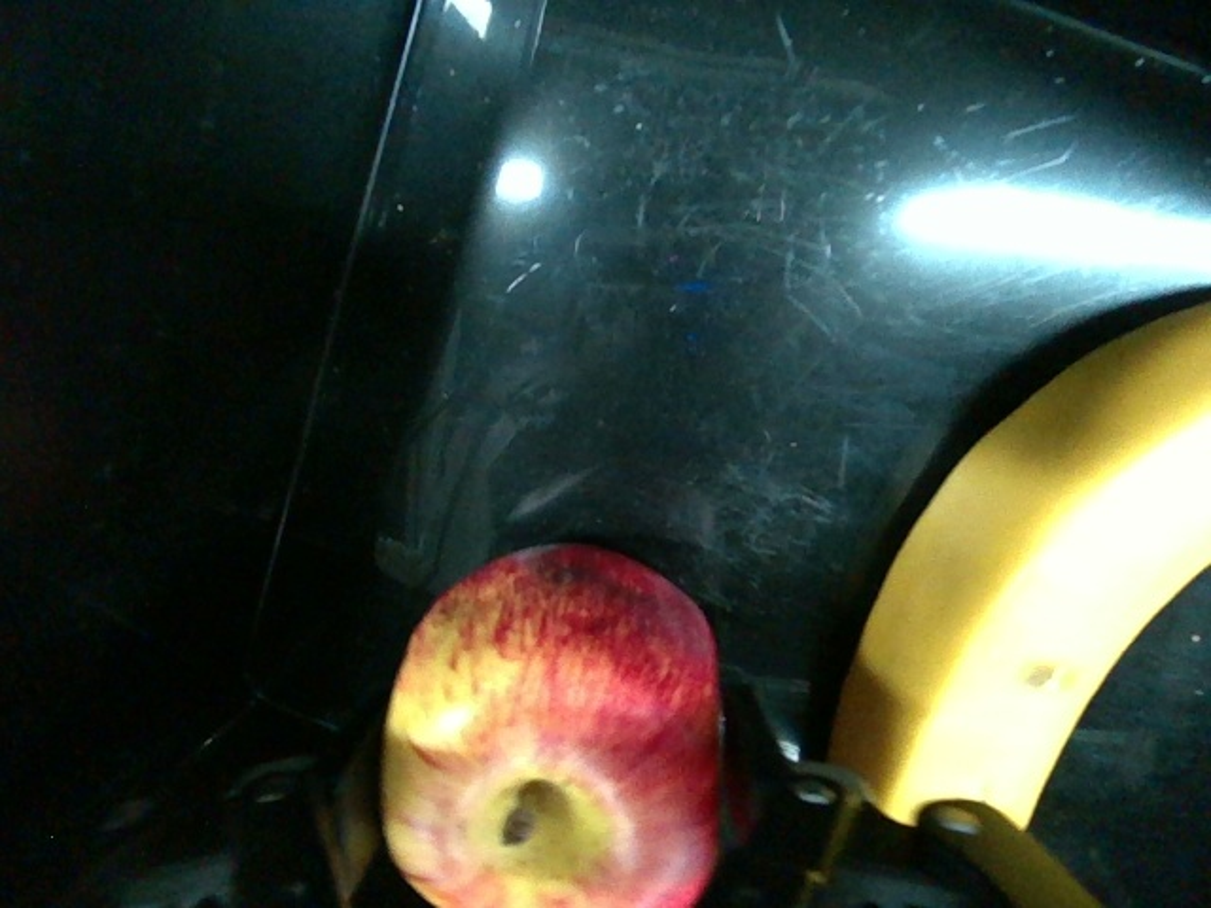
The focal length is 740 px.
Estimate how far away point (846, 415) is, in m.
0.163
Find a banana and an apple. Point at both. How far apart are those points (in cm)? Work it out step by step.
Banana: pixel (1066, 530), depth ≈ 12.5 cm
Apple: pixel (553, 736), depth ≈ 12.0 cm
Gap in the image plane ≈ 9.4 cm
Depth gap = 12.5 − 12.0 = 0.5 cm
Straight-line distance = √(gap in the image plane² + depth gap²) = √(9.4² + 0.5²) = 9.4 cm
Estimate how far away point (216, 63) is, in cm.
11.1
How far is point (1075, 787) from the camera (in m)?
0.179
